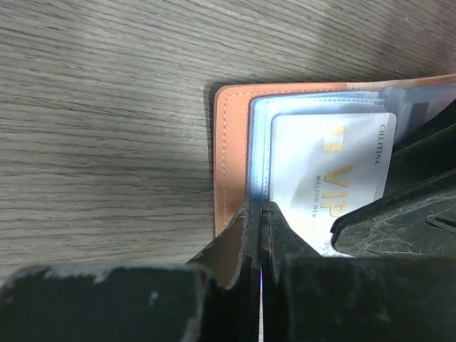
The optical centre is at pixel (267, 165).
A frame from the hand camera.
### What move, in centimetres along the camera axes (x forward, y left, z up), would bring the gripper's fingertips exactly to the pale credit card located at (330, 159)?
[0.1, -3.1, 2.1]

